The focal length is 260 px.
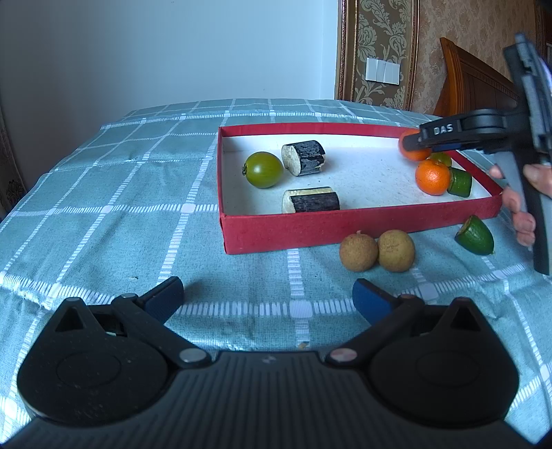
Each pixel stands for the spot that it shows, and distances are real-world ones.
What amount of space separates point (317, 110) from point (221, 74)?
39.0 centimetres

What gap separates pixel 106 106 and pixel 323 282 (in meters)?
0.837

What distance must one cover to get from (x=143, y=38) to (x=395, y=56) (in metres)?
0.879

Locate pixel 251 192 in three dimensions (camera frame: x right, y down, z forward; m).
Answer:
(-0.015, -0.023, 0.232)

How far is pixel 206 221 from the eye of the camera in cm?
20.6

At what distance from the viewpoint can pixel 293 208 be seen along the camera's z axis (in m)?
0.169

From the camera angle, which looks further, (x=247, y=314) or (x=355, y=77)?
(x=355, y=77)

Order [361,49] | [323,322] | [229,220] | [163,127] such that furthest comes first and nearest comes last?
[361,49] > [163,127] > [229,220] > [323,322]

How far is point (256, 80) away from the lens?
0.756m

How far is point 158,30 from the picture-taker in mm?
567

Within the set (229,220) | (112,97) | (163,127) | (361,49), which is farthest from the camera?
(361,49)

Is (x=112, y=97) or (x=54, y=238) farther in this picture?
(x=112, y=97)

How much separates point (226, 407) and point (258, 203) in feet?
0.605

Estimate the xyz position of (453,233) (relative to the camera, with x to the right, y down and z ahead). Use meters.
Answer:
(0.171, 0.014, 0.194)

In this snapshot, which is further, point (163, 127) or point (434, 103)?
point (434, 103)

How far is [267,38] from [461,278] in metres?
0.830

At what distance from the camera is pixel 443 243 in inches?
7.25

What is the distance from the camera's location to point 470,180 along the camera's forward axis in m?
0.225

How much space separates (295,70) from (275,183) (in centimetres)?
71.9

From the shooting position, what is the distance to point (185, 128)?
15.88 inches

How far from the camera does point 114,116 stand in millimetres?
674

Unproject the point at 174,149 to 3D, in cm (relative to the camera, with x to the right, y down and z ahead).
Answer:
(-12.7, -9.3, 32.4)

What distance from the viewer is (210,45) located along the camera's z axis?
0.647 m
